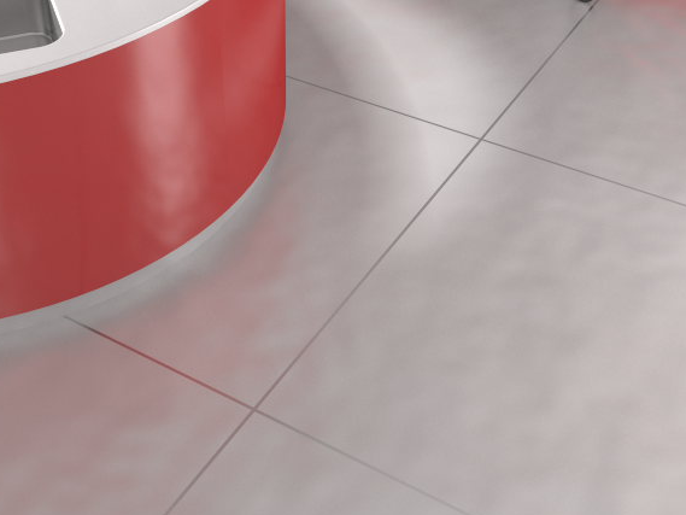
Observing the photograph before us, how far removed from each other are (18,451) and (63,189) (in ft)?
2.32

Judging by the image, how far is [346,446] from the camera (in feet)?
9.36

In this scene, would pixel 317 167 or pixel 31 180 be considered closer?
pixel 31 180

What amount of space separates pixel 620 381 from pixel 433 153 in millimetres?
1155

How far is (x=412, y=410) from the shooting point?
2.95m

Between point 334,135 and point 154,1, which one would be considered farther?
point 334,135

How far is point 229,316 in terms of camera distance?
10.5 ft

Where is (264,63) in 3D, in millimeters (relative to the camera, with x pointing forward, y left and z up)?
(3369, 249, 616)

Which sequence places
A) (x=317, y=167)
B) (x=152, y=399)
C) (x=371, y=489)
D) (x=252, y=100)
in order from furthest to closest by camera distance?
(x=317, y=167), (x=252, y=100), (x=152, y=399), (x=371, y=489)

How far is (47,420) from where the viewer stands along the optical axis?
288cm

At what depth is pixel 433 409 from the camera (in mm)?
2961

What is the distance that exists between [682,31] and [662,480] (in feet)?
7.76

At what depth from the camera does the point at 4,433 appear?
2839 millimetres

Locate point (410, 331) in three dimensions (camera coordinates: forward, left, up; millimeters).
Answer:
(3182, -196, -216)

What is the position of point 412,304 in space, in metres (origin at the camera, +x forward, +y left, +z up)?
(3.27, -0.21, -0.14)

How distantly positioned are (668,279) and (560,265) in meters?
0.32

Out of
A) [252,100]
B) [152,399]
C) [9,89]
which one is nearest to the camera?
[9,89]

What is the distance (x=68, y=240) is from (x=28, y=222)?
143mm

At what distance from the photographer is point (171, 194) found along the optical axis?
314 centimetres

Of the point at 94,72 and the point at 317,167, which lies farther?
the point at 317,167

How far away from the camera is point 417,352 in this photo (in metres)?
3.12

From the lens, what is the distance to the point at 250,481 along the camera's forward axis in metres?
2.75

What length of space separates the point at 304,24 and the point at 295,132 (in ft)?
2.63
